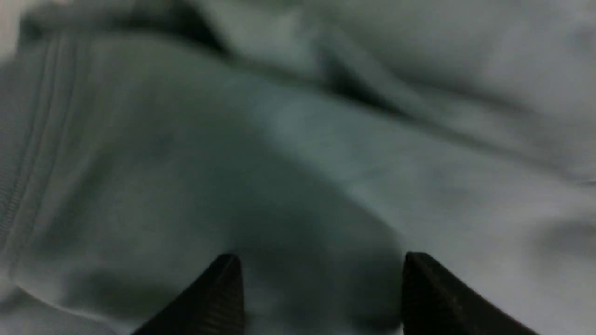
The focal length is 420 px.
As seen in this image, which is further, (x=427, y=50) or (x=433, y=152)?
(x=427, y=50)

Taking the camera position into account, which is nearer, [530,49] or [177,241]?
[177,241]

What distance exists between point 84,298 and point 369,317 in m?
0.085

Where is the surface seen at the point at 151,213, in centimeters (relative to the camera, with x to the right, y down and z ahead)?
(-4.8, 1.2, 13.0)

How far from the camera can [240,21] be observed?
0.467 feet

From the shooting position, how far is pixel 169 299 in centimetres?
12.7

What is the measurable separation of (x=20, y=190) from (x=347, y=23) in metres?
0.123

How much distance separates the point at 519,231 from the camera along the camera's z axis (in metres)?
0.134

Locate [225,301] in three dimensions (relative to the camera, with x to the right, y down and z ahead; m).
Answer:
(-0.019, 0.030, 0.099)

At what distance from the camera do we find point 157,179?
0.433 ft

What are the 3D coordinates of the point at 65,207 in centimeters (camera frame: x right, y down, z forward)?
(-7.4, 1.0, 13.0)

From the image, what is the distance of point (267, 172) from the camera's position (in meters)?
0.130

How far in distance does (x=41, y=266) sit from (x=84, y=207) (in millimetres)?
21

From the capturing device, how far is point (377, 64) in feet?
0.494

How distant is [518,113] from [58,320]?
0.171 metres

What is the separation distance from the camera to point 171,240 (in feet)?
0.423

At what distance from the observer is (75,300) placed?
12.7cm

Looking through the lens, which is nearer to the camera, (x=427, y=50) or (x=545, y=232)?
(x=545, y=232)

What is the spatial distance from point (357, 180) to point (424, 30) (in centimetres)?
6.8

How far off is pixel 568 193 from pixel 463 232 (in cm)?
4.0

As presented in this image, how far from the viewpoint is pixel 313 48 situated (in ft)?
0.472
